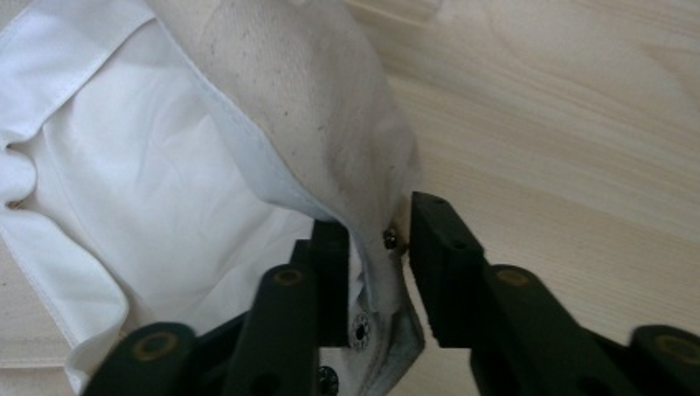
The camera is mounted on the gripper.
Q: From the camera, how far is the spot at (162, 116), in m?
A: 0.161 metres
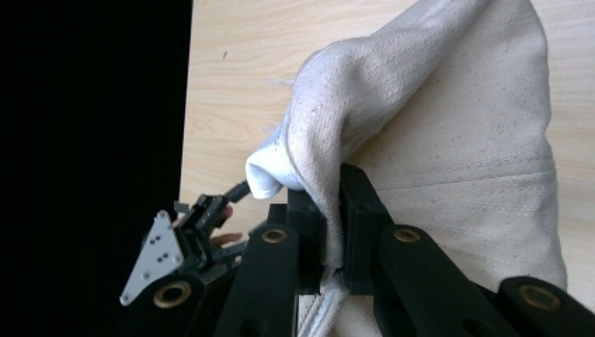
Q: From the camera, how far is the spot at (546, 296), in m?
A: 0.055 metres
